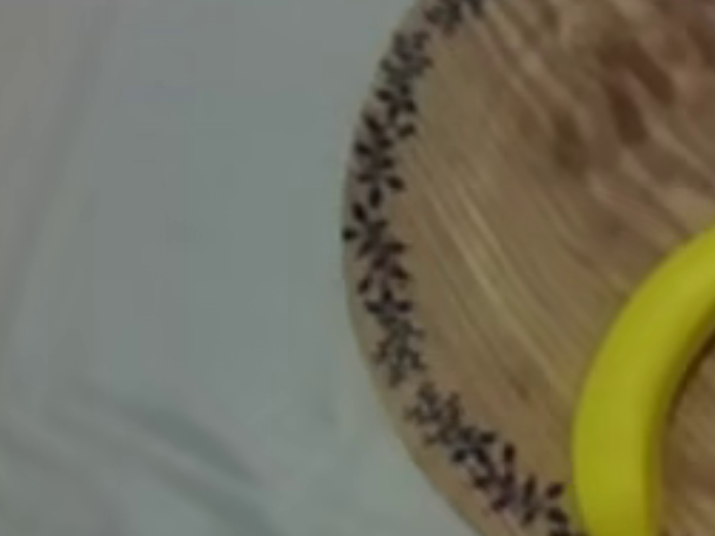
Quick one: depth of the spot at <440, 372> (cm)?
46.1
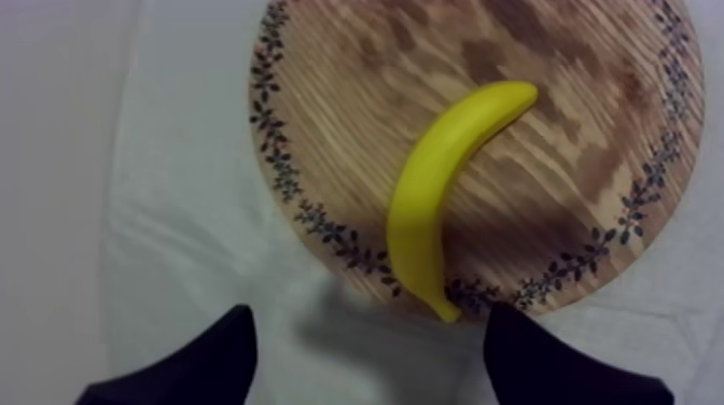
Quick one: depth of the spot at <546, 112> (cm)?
25.5
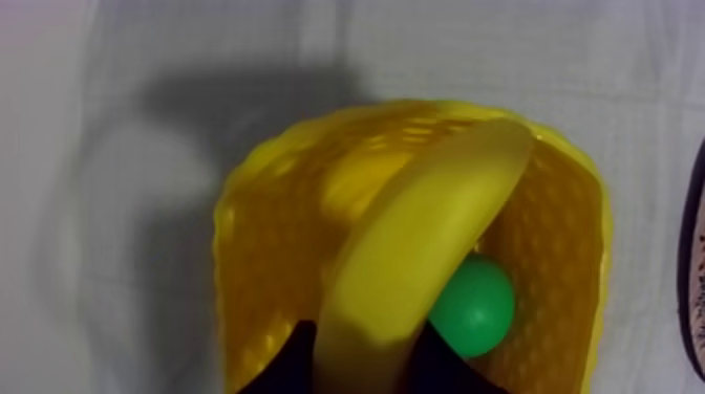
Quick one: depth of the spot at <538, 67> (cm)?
27.0
